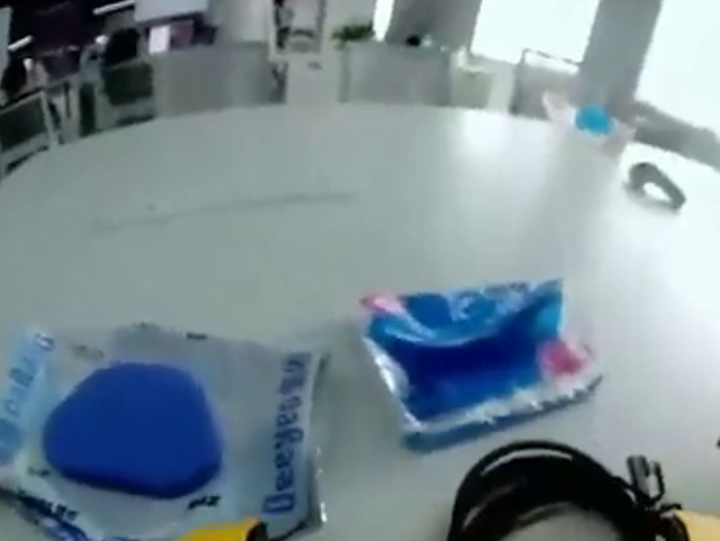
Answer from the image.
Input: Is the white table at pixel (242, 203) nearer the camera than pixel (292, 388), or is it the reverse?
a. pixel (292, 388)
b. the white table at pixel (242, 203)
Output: a
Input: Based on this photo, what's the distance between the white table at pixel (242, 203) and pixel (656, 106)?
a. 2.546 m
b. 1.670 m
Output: a
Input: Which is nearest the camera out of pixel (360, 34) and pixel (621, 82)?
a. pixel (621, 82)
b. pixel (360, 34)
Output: a
